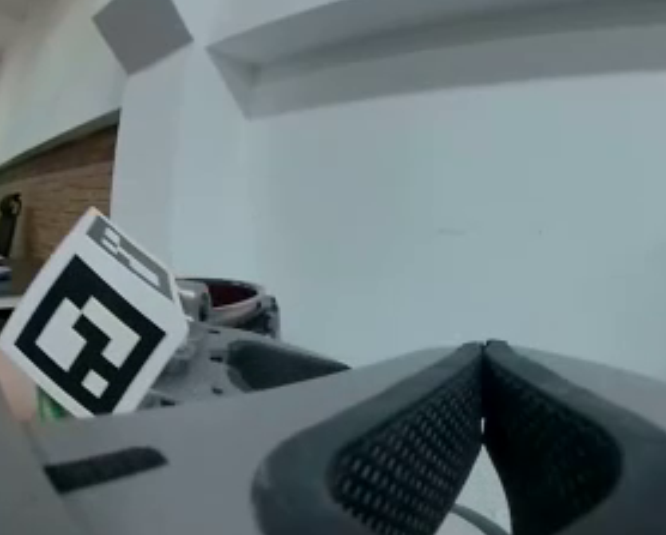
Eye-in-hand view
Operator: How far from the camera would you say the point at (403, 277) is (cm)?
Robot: 72.4 cm
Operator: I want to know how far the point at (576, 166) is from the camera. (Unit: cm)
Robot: 48.9 cm
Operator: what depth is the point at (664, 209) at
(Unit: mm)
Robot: 408 mm
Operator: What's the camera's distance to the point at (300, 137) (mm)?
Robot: 844 mm
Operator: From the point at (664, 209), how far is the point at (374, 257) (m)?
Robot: 0.558 m
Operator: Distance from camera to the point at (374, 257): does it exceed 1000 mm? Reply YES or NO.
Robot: NO
